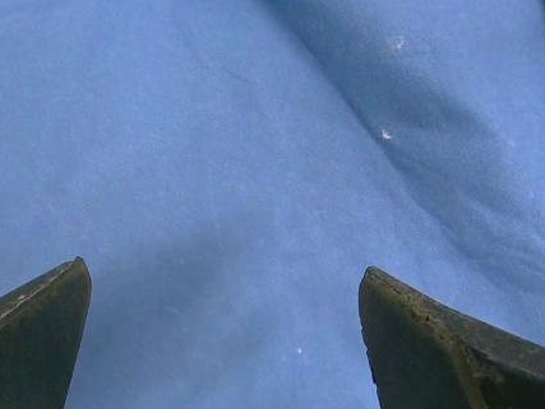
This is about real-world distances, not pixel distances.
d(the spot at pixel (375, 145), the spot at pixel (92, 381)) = 164 millimetres
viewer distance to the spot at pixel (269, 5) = 221 millimetres
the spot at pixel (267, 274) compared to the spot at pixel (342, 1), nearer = The spot at pixel (342, 1)
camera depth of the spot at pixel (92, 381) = 217 millimetres
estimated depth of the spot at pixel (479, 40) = 197 millimetres
